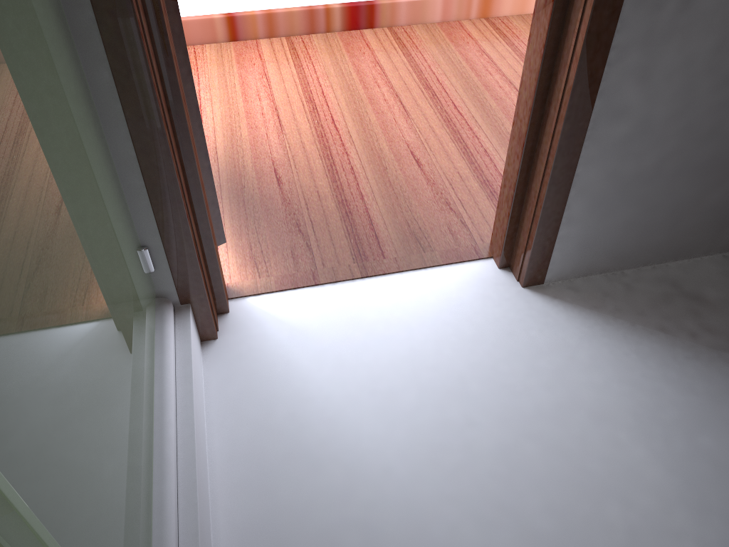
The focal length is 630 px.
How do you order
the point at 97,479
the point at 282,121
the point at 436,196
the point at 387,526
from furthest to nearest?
the point at 282,121, the point at 436,196, the point at 387,526, the point at 97,479

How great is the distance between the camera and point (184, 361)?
1.25 m

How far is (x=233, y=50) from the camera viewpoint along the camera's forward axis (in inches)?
98.7

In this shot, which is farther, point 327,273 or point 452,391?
point 327,273

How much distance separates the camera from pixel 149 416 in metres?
1.05

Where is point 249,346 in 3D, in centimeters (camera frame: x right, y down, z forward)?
(-26, 17, 144)

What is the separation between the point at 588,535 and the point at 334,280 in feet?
2.62

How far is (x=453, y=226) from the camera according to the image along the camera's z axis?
1735 mm

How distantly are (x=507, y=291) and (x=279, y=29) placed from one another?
5.28 feet

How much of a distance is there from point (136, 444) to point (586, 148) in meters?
1.02

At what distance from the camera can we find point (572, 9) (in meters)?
1.15

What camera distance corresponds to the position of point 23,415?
1.78 feet

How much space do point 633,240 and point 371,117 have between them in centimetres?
98

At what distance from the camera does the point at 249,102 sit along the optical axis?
87.2 inches

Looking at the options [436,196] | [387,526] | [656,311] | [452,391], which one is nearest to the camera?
[387,526]

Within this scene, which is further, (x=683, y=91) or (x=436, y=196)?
(x=436, y=196)

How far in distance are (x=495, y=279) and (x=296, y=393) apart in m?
0.59

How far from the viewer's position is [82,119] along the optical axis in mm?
912

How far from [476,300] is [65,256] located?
40.3 inches

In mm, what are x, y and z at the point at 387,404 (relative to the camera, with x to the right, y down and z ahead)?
(49, 276, 1327)

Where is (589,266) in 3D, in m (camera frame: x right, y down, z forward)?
(0.56, -0.02, 1.58)

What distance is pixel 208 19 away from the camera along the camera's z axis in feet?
8.15
